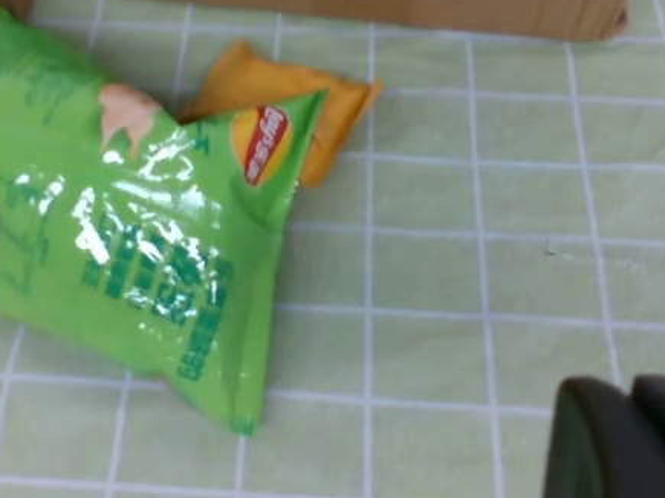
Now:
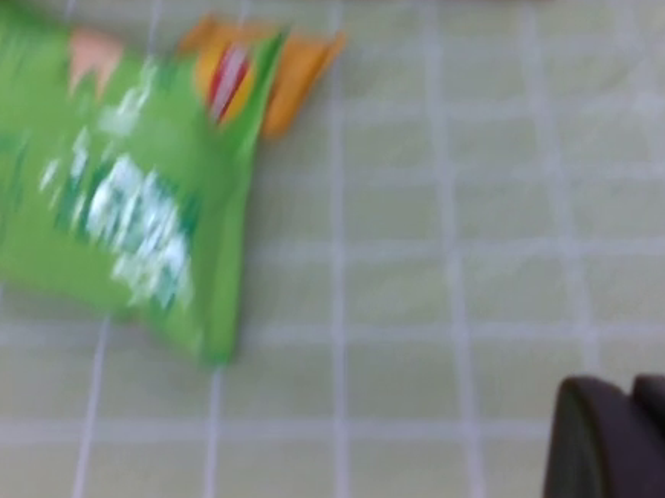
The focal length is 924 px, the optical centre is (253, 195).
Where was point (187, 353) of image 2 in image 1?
[209, 416]
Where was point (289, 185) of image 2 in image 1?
[320, 237]
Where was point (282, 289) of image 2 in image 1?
[309, 352]
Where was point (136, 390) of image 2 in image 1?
[156, 453]
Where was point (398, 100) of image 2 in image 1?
[435, 149]
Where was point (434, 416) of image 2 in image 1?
out of view
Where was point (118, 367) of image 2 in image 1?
[138, 427]
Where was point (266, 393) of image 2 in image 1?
[289, 465]
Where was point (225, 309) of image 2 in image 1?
[252, 377]
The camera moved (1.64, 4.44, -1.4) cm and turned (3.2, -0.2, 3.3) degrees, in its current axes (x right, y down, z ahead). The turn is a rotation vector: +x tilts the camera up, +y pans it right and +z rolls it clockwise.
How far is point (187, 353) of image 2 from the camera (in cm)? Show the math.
In image 1: (209, 416)
Lens distortion: small
Corrected for the turn = (209, 416) rotated by (-3.2, 0.2, -3.3) degrees = (226, 473)
Parallax in y = 473 - 353 = 120 px
Pixels from centre = 473 - 195 = 278 px
Depth = (focal length × move down - pixels from centre × move ahead) / parallax = (924 × 4.44 - 278 × (-1.4)) / 120 = (4102.56 - (-389.2)) / 120 = 4491.76 / 120 = 37.4 cm
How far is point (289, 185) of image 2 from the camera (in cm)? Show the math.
In image 1: (320, 237)
Lens distortion: small
Corrected for the turn = (320, 237) rotated by (-3.2, 0.2, -3.3) degrees = (327, 285)
Parallax in y = 285 - 185 = 100 px
Pixels from centre = 285 - 195 = 90 px
Depth = (focal length × move down - pixels from centre × move ahead) / parallax = (924 × 4.44 - 90 × (-1.4)) / 100 = (4102.56 - (-126)) / 100 = 4228.56 / 100 = 42.3 cm
